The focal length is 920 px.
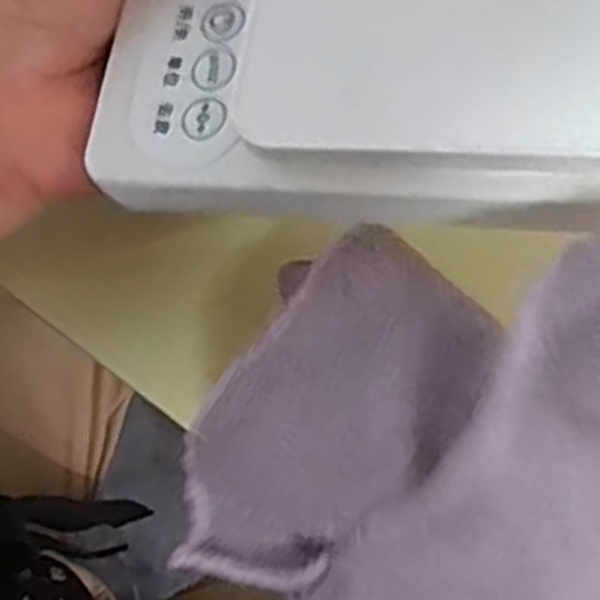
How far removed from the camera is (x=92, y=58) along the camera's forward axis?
0.863 feet

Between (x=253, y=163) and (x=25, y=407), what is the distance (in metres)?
0.40

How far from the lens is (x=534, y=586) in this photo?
6.92 inches

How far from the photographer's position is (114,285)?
31.0 cm

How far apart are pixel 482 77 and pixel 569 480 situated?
0.10 meters

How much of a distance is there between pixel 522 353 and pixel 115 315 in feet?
0.57

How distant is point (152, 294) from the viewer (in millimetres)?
313

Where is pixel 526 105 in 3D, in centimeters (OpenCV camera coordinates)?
(5.1, -4.3, 21.1)

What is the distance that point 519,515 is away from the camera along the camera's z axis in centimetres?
16.5

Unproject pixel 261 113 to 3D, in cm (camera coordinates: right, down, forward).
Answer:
(-1.0, -4.5, 22.7)

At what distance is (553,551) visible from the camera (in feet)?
0.56

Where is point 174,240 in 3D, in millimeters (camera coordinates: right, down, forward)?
(-42, -20, 312)

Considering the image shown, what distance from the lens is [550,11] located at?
219 mm

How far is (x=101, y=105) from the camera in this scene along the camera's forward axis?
259 millimetres

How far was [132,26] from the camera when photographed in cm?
26.5
